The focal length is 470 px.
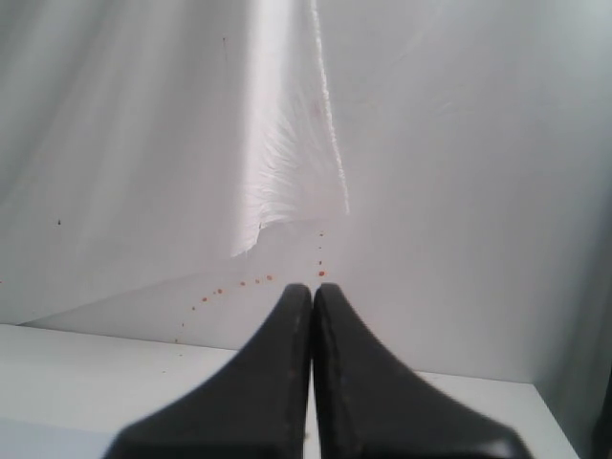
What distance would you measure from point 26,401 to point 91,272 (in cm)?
21.0

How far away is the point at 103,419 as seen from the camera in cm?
56.2

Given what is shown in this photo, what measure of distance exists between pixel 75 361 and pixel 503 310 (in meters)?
0.622

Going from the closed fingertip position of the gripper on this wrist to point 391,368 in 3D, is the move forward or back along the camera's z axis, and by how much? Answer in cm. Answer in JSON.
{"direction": "back", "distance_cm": 4.3}

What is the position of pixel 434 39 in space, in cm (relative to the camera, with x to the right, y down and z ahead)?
(16.8, -22.0, 61.5)

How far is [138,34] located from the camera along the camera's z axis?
646mm

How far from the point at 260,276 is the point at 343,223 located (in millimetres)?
153

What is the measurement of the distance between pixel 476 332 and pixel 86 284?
1.980 ft

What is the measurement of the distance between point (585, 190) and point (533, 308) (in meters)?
0.181

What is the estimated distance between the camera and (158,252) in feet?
2.365

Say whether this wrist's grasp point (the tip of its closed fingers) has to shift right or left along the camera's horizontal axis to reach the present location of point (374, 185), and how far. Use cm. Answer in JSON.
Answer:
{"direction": "right", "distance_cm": 9.6}

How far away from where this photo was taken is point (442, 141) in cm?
64.2

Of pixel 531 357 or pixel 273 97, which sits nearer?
pixel 273 97

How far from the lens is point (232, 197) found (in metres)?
0.670

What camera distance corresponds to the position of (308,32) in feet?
2.072

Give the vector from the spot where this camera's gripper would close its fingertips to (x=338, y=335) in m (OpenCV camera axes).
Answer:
(0.005, -0.010, -0.032)

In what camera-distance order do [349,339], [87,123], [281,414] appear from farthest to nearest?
[87,123], [349,339], [281,414]

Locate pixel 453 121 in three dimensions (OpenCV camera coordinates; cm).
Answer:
(19.9, -11.8, 63.5)

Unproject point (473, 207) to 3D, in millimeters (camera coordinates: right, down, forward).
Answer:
(235, -4, 659)

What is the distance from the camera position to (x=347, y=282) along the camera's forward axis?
2.317ft

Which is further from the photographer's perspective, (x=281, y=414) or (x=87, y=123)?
(x=87, y=123)

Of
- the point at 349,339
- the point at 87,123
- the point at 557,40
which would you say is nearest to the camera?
the point at 349,339

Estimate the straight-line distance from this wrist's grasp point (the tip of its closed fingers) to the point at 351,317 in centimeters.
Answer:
2.7

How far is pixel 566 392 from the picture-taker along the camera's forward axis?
711mm

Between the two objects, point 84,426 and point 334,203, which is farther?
point 334,203

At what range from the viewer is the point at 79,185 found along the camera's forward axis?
0.708 meters

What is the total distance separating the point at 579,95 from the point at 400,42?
0.239m
